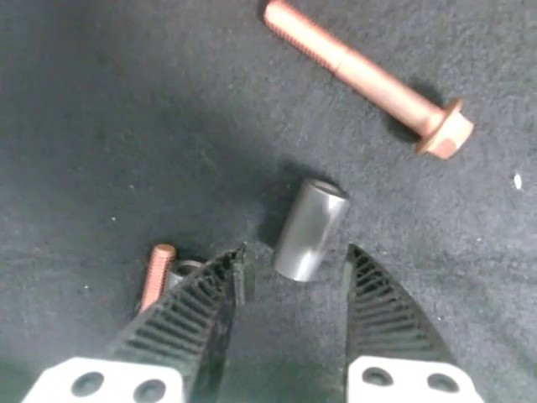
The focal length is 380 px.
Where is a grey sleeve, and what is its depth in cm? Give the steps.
Pixel: (310, 228)
Endpoints: (291, 278), (331, 184)
Apparent size = √((331 − 291)² + (278 − 184)²) = 102 px
Physical size ≈ 3.8 cm
Distance from the camera = focal length × physical size / apparent size = 380 × 3.8 / 102 = 14.2 cm
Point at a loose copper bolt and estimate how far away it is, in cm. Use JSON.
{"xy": [369, 80], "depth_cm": 11.7}
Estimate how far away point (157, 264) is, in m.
0.149
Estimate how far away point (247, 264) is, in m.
0.119
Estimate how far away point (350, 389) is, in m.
0.072
